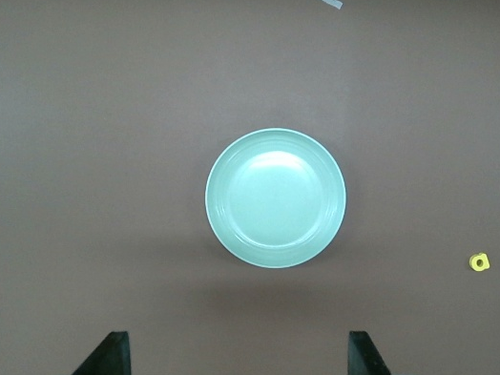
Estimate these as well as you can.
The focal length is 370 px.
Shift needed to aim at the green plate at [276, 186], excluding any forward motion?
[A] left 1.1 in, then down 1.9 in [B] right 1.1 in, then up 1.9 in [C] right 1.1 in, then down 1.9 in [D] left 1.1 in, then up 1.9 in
[B]
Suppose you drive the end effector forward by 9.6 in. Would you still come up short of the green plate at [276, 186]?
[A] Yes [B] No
[A]
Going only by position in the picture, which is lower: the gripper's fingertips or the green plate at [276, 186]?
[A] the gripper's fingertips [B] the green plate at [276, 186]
[A]
